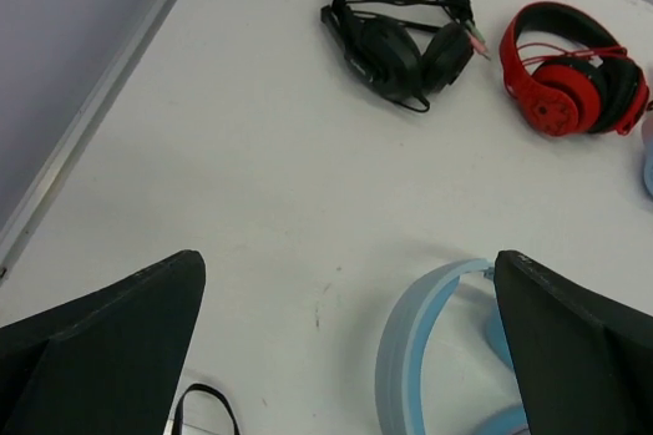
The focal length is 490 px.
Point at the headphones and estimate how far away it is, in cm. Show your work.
Position in the image: (570, 96)
Opposite edges: (512, 21), (625, 134)
Span in pixels = sqrt((625 - 512)^2 + (134 - 21)^2) = 160 px
Real span ≈ 18.3 cm
Depth = focal length * real span / span in pixels = 490 * 18.3 / 160 = 56.0 cm
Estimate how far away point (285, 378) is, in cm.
43.3
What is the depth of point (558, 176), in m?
0.565
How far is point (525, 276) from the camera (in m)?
0.120
